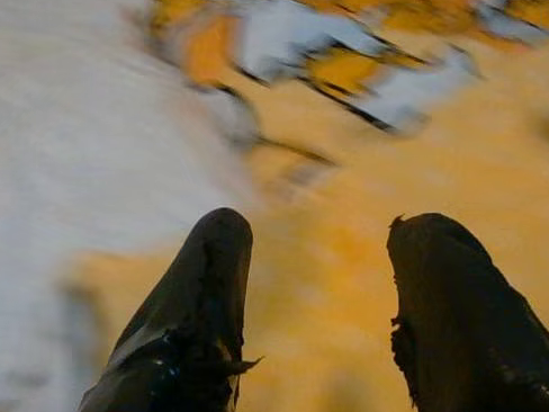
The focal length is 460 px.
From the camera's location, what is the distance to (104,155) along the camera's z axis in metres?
0.413

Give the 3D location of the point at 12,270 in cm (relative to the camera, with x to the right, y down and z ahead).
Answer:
(-17.9, 4.4, 31.9)

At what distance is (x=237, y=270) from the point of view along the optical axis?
0.085m

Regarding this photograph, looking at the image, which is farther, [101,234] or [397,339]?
[101,234]

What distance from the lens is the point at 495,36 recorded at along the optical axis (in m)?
0.469

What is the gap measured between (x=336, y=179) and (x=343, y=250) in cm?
5.2

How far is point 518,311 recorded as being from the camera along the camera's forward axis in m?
0.066

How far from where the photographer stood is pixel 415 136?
9.67 inches

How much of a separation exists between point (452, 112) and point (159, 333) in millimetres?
234

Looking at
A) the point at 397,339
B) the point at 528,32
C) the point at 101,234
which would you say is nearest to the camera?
the point at 397,339

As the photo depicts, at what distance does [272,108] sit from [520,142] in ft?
0.554

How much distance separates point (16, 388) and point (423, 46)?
0.388m

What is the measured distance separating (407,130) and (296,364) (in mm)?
151

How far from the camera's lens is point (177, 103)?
468 millimetres

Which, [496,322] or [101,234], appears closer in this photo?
[496,322]

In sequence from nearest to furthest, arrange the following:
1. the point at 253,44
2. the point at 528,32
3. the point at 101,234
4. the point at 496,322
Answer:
the point at 496,322, the point at 101,234, the point at 253,44, the point at 528,32

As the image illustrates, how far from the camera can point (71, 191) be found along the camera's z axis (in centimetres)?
37.9

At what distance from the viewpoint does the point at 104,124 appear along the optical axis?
1.496ft

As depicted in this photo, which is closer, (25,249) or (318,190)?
(318,190)

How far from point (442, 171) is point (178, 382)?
0.189 m

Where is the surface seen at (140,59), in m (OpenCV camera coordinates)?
(-0.167, -0.183, 0.570)

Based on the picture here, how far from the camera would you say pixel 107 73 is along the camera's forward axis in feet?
1.806

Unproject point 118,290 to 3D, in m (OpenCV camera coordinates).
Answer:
(-0.058, 0.032, 0.174)
